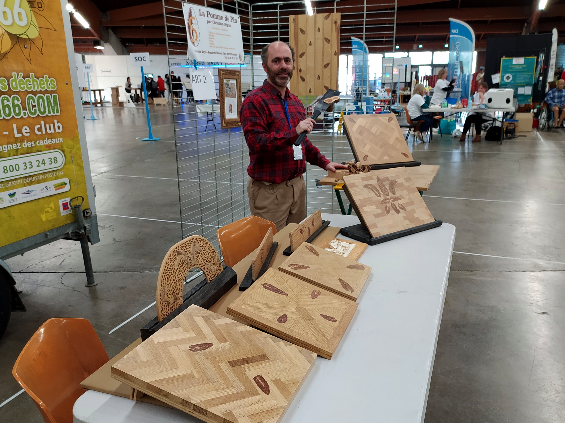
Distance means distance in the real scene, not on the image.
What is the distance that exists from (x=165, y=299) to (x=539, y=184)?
238 inches

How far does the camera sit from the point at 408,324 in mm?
1154

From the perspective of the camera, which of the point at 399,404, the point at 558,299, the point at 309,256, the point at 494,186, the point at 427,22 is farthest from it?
the point at 427,22

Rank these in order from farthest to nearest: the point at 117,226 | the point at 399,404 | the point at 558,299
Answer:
the point at 117,226, the point at 558,299, the point at 399,404

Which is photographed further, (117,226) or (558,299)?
(117,226)

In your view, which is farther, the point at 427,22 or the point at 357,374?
the point at 427,22

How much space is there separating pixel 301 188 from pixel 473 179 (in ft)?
14.5

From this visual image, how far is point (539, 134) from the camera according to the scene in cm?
1069

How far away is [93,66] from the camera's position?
18.2 m

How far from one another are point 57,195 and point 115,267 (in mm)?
988

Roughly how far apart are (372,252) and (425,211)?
0.46m

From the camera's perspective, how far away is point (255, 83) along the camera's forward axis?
416 inches

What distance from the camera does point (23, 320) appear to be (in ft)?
8.47

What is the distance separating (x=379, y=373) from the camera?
0.95 metres

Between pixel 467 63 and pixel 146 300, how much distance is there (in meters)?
12.7

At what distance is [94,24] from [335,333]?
2305 cm

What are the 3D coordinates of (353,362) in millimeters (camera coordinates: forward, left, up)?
(990, -173, -366)

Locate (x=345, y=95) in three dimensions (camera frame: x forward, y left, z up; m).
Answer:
(7.58, -1.16, 2.15)

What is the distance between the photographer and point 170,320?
1.02 metres

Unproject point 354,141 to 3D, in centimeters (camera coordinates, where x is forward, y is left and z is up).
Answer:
(193, -34, 33)

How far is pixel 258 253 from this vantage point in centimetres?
137

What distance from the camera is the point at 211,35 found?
260cm
